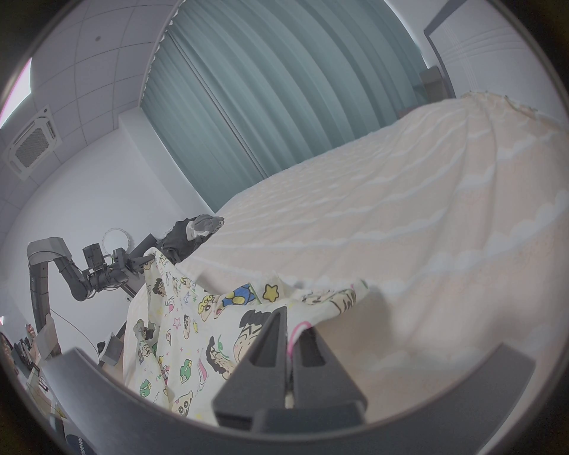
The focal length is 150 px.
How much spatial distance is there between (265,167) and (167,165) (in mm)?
1921

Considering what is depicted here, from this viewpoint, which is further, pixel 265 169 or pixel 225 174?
pixel 225 174

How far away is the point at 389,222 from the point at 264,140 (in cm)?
150.9

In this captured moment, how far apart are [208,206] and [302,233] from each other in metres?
2.76

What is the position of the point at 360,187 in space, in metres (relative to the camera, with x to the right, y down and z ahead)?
(0.169, -0.090, 0.314)

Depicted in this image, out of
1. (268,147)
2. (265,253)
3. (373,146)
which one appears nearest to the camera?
(265,253)

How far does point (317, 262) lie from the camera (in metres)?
0.22

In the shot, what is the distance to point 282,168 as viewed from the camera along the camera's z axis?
1.52m

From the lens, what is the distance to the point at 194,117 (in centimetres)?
148.6

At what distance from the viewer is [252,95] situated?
3.635 feet

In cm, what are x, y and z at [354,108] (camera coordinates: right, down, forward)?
(52.5, -88.3, 89.5)

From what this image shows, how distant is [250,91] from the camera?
3.551 feet

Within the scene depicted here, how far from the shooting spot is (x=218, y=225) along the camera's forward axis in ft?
2.69

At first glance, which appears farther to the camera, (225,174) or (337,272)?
(225,174)

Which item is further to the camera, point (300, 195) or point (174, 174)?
point (174, 174)

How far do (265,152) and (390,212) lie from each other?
1519mm

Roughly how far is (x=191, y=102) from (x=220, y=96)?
0.50m

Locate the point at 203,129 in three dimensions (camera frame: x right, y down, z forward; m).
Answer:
(-1.006, -1.220, 1.569)

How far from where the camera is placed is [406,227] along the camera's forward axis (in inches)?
6.33

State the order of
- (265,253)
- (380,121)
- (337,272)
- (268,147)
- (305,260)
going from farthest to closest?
(268,147) → (380,121) → (265,253) → (305,260) → (337,272)

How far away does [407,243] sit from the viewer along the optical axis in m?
0.15

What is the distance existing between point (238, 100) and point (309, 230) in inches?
62.58

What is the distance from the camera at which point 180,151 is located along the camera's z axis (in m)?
2.01
